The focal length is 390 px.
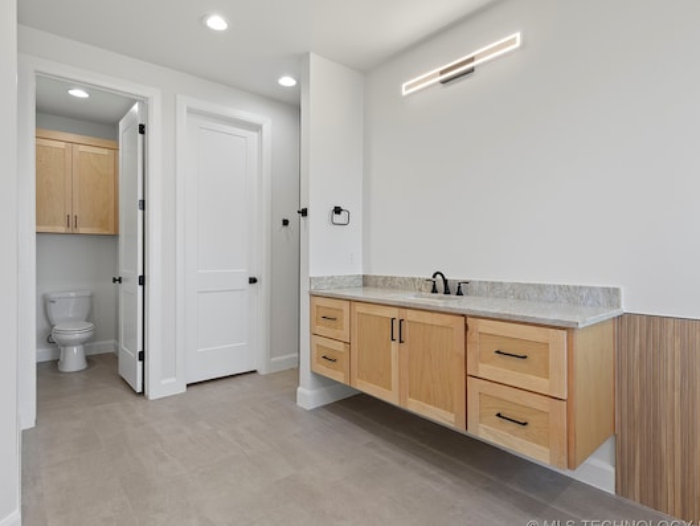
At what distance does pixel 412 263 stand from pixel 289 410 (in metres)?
1.44

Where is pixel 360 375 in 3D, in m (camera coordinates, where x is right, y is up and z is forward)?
(0.07, -0.74, 2.53)

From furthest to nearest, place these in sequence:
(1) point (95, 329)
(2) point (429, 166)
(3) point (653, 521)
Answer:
(1) point (95, 329), (2) point (429, 166), (3) point (653, 521)

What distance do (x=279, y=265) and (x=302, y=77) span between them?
173 cm

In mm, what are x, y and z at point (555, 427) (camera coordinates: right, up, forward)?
(830, -665, 1577)

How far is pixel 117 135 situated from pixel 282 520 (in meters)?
4.59

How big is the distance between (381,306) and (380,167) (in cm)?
128

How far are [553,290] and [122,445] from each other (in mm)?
2667

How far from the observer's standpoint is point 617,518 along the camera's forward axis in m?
1.71

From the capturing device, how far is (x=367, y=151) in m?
3.24

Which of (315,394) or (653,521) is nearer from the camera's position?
(653,521)

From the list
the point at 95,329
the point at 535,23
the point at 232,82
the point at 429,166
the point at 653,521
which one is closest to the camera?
the point at 653,521

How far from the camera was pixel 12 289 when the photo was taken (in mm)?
1517

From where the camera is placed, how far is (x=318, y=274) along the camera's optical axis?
2.98 meters

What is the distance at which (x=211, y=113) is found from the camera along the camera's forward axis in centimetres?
337

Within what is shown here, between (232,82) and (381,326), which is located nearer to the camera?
(381,326)

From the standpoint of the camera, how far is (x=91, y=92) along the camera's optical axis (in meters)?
3.47

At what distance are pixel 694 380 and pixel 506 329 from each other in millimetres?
801

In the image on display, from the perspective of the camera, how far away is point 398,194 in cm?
298

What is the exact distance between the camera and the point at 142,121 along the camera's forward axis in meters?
3.15

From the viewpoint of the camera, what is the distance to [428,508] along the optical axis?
1.78m

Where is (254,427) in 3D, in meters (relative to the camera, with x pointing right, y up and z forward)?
(-0.64, -1.10, 2.60)

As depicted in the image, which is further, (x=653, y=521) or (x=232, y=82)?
(x=232, y=82)
